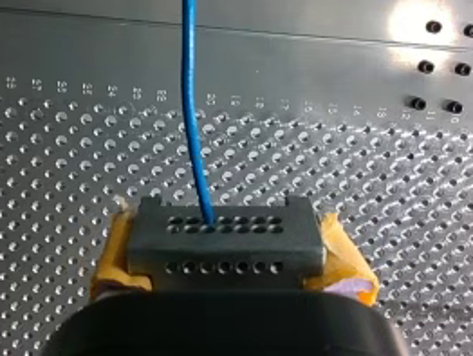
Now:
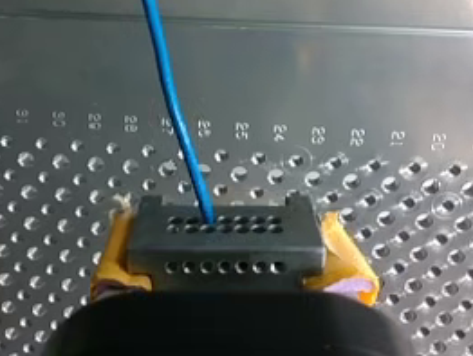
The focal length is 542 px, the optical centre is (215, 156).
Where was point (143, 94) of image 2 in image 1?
[21, 62]
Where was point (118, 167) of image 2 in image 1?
[3, 113]
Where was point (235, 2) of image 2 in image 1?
[81, 4]
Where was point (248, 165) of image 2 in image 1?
[93, 113]
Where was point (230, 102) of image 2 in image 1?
[80, 69]
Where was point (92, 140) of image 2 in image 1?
out of view
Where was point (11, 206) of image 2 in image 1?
out of view
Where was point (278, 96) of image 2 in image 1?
[112, 66]
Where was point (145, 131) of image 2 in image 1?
[22, 87]
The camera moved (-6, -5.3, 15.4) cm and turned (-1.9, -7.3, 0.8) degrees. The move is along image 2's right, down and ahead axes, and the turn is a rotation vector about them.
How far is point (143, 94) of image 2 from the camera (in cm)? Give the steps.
Same point in image 1: (21, 62)
Lens distortion: small
Corrected for the turn = (21, 62) rotated by (1.9, 7.3, -0.8) degrees = (94, 49)
Disparity in x = 94 - 143 = -49 px
Pixels from centre = 94 - 215 = -121 px
Depth = (focal length * move right - pixels from centre * move ahead) / disparity = (542 * (-6) - (-121) * 15.4) / (-49) = (-3252 - (-1863.4)) / (-49) = -1388.6 / (-49) = 28.3 cm
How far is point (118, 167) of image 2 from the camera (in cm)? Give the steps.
Same point in image 1: (3, 113)
Lens distortion: small
Corrected for the turn = (3, 113) rotated by (1.9, 7.3, -0.8) degrees = (78, 99)
Disparity in y = 99 - 167 = -68 px
Pixels from centre = 99 - 156 = -57 px
Depth = (focal length * move down - pixels from centre * move ahead) / disparity = (542 * (-5.3) - (-57) * 15.4) / (-68) = (-2872.6 - (-877.8)) / (-68) = -1994.8 / (-68) = 29.3 cm
